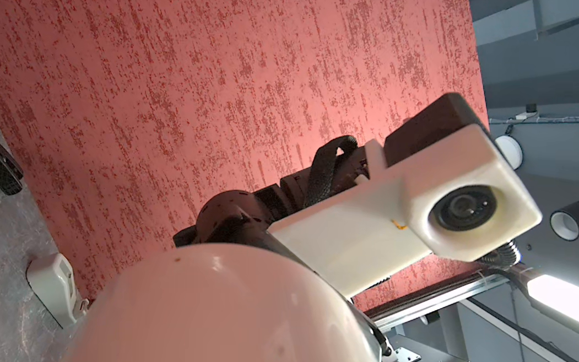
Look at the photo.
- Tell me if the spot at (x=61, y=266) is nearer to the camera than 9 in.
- No.
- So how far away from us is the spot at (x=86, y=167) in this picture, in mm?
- About 711 mm.
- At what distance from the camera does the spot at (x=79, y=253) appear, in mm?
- About 724 mm.
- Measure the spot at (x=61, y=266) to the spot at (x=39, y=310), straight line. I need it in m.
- About 0.073 m.
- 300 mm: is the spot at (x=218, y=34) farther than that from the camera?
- Yes.
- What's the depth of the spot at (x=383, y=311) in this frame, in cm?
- About 92.3 cm.
